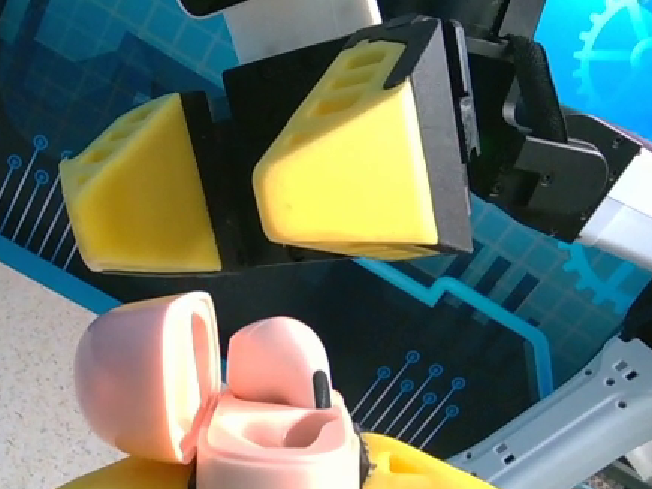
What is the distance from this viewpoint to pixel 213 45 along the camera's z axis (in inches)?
25.16

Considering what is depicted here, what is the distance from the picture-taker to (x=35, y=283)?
2.126ft

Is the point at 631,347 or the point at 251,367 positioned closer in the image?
the point at 251,367

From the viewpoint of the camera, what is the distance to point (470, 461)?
1.486 ft

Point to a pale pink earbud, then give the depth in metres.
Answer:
(274, 355), 0.088 metres

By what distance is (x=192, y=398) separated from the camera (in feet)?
0.239

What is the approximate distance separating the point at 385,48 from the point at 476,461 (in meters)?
0.386

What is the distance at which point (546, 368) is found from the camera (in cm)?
77.2

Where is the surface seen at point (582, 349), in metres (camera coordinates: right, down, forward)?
(0.323, 0.133, 0.764)

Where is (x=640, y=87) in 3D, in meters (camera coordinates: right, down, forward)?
(0.337, -0.169, 0.661)

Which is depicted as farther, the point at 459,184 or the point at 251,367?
the point at 459,184

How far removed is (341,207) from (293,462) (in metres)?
0.060

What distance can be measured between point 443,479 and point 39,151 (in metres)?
0.711

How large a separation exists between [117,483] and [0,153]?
72.0cm

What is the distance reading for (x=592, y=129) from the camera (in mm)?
275

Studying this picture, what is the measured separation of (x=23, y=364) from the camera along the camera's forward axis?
53.0cm

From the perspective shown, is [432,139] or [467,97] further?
[467,97]

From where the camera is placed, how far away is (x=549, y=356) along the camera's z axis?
0.767 meters
